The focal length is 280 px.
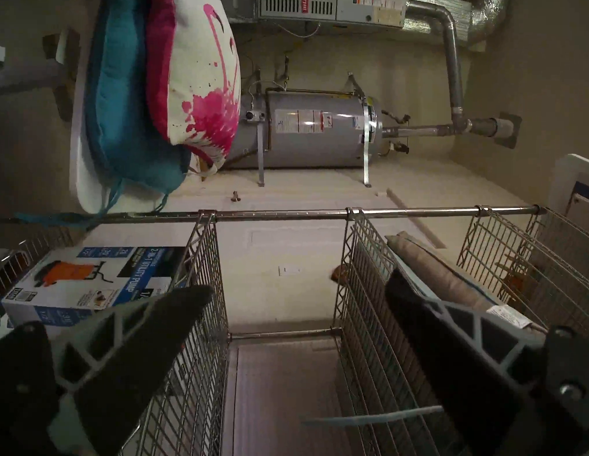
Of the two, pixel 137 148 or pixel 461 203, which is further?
pixel 461 203

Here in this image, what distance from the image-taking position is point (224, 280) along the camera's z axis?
122.9 cm

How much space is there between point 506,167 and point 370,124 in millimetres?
1287

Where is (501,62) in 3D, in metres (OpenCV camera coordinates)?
(1.843, -1.460, 2.104)

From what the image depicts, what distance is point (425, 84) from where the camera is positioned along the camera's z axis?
2.604 metres

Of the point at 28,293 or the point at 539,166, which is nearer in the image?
the point at 28,293

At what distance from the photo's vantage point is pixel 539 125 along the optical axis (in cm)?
184.1

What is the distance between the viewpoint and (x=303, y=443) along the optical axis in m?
0.746

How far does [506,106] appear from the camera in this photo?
7.043 ft

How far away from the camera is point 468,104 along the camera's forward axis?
2614mm

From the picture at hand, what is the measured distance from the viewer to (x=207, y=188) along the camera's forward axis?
2147 millimetres

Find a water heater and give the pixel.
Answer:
[311,129]

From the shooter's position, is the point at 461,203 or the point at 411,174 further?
the point at 411,174

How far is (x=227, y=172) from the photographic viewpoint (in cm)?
239.7

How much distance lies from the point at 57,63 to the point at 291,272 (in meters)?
1.091

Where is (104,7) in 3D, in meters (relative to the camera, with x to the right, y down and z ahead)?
(-0.354, -0.406, 0.415)

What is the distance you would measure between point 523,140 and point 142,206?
8.900 feet

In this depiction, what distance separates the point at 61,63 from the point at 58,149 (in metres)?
1.133
